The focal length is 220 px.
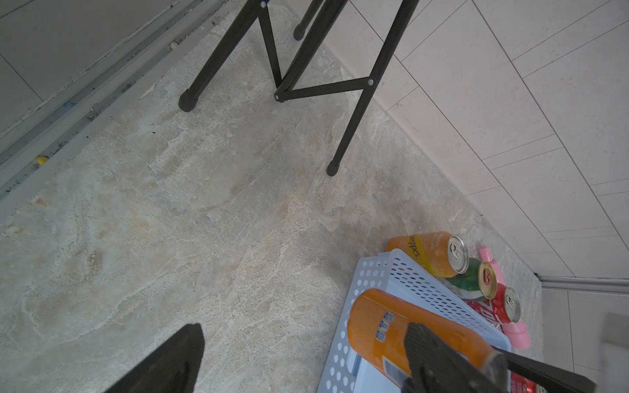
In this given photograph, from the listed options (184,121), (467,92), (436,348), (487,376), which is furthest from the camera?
(467,92)

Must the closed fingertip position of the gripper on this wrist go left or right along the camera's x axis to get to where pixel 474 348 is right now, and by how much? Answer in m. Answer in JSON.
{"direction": "right", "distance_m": 0.111}

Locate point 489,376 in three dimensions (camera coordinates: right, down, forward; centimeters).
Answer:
(11.8, 10.2, 14.0)

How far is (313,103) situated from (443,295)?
376mm

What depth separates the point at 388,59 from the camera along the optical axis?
0.738ft

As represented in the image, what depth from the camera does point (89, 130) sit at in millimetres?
240

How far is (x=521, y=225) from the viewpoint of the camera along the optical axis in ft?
1.988

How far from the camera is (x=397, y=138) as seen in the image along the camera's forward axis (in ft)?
1.596

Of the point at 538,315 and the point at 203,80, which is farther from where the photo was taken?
the point at 538,315

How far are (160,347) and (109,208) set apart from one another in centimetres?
21.9

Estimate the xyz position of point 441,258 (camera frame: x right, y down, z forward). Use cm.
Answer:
(19.3, 7.0, 31.2)

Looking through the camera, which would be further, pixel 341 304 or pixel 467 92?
pixel 467 92

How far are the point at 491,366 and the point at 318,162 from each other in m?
0.301

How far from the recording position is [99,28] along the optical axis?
0.270m

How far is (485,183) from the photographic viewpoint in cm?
55.0

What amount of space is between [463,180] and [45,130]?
0.772m

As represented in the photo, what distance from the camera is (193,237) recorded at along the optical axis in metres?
0.263

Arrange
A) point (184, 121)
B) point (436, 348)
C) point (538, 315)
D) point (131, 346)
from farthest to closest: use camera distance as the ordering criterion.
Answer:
point (538, 315) > point (184, 121) > point (131, 346) > point (436, 348)

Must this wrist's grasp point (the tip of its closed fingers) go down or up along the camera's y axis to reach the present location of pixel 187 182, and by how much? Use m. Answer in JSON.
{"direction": "up", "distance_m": 0.077}

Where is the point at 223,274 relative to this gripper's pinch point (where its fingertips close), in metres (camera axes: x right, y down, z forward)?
(-0.101, 0.028, 0.175)

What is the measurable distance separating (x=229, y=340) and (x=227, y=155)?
0.714 feet

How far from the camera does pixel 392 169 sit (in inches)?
18.11

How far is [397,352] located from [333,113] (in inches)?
14.24

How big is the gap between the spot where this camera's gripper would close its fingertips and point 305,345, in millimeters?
244

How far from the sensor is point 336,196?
37.7 cm

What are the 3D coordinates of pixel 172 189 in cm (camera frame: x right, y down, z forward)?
(-15.8, -1.9, 26.2)

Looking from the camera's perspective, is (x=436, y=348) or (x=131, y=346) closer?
(x=436, y=348)
